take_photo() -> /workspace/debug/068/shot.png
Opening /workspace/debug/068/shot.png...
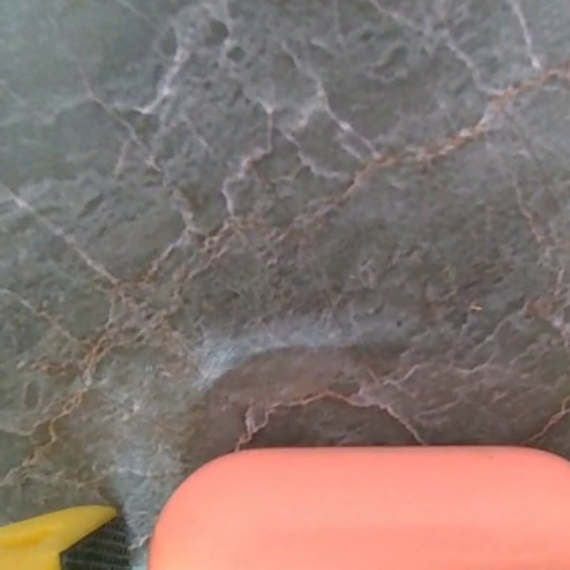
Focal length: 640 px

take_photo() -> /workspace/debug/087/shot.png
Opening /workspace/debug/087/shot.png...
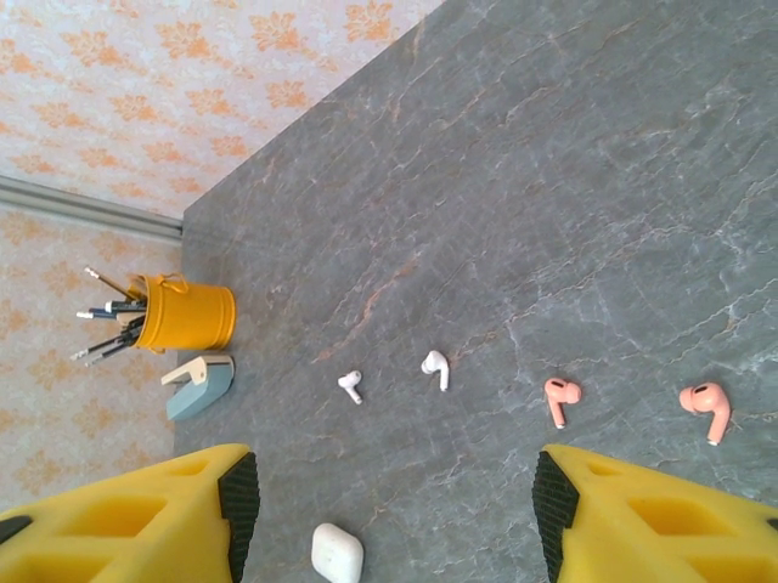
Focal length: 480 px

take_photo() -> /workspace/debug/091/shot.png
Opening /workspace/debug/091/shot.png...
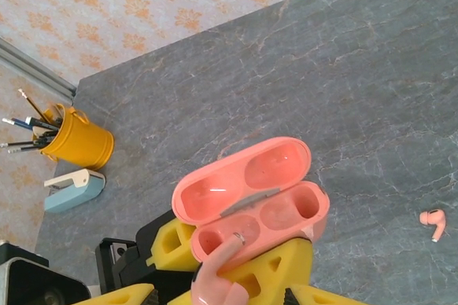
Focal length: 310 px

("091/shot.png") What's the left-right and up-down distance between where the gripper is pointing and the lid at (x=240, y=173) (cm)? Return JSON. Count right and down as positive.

{"right_cm": 0.8, "down_cm": -2.1}

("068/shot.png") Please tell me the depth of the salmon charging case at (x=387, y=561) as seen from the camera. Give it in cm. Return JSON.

{"result_cm": 7.0}

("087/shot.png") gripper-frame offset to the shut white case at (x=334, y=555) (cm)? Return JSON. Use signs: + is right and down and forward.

{"right_cm": -5.3, "down_cm": 32.7, "forward_cm": 20.5}

